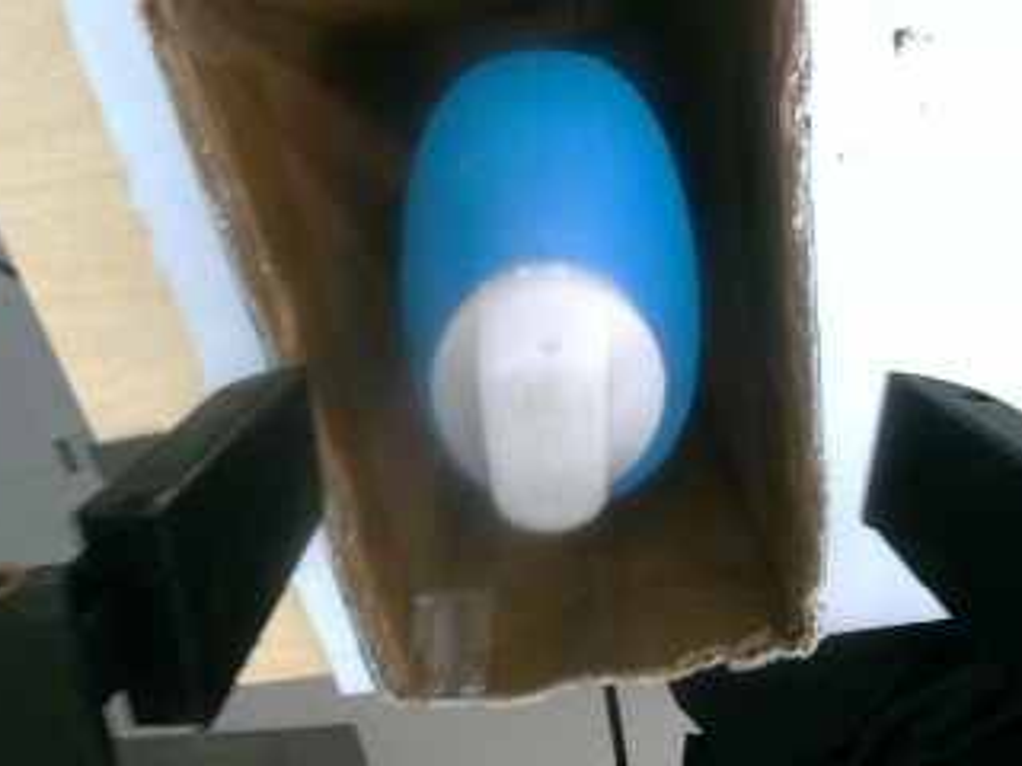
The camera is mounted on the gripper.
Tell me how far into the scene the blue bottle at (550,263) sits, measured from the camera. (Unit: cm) approximately 9.8 cm
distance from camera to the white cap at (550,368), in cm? approximately 8.8 cm
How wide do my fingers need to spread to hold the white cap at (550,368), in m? approximately 0.032 m
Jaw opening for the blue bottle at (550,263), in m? approximately 0.050 m
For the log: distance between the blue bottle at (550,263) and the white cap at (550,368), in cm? approximately 1.8 cm
